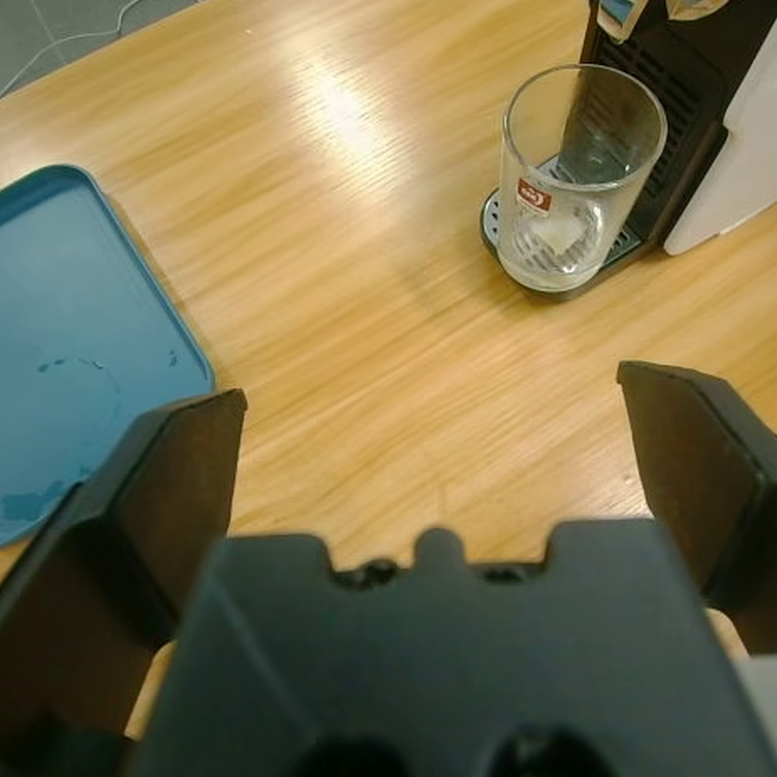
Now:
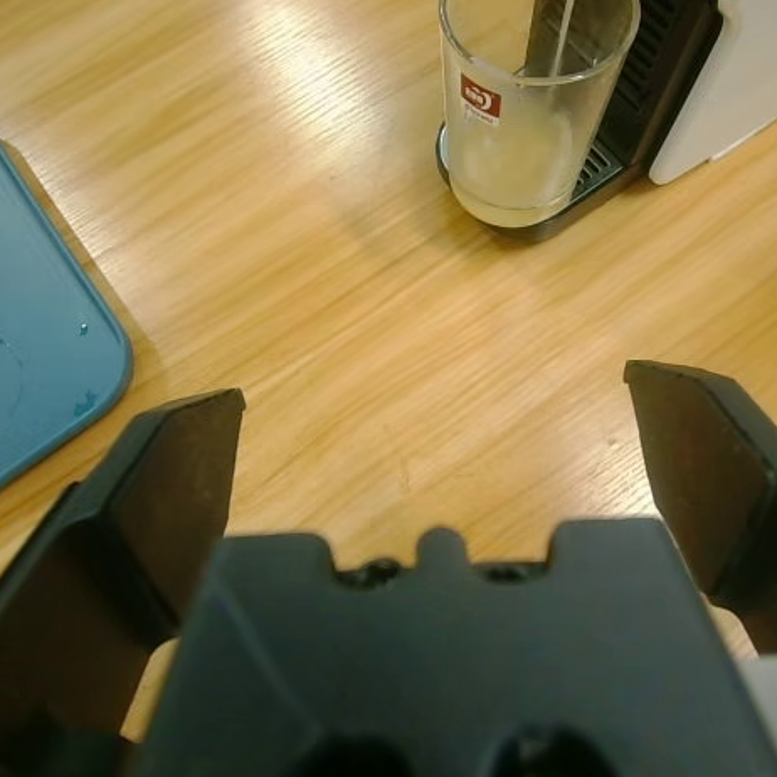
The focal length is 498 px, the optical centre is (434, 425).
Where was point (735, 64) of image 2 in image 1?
[739, 164]
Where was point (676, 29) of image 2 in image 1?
[688, 138]
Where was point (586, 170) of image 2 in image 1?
[612, 247]
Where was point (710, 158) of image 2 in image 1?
[718, 234]
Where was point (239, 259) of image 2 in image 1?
[307, 306]
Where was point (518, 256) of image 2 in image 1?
[548, 311]
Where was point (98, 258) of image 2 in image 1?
[187, 299]
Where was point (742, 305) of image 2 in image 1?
[745, 361]
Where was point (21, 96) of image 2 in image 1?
[122, 156]
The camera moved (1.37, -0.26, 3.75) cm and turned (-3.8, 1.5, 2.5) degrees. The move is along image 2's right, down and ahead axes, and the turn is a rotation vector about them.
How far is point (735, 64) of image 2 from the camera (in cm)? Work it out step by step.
Match in image 1: (739, 164)
Lens distortion: small
With the camera's turn undone = (739, 164) rotated by (3.8, -1.5, -2.5) degrees = (720, 112)
Disparity in y = 112 − 64 = 48 px
Pixels from centre = 112 − 425 = -313 px
Depth = (focal length × move down − pixels from centre × move ahead) ÷ disparity = (498 × (-0.26) − (-313) × 3.75) ÷ 48 = (-129.48 − (-1173.75)) ÷ 48 = 1044.27 ÷ 48 = 21.8 cm
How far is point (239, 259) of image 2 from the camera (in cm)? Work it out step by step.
Match in image 1: (307, 306)
Lens distortion: small
With the camera's turn undone = (307, 306) rotated by (3.8, -1.5, -2.5) degrees = (285, 276)
Disparity in x = 285 − 239 = 46 px
Pixels from centre = 285 − 434 = -149 px
Depth = (focal length × move right − pixels from centre × move ahead) ÷ disparity = (498 × 1.37 − (-149) × 3.75) ÷ 46 = (682.26 − (-558.75)) ÷ 46 = 1241.01 ÷ 46 = 27.0 cm
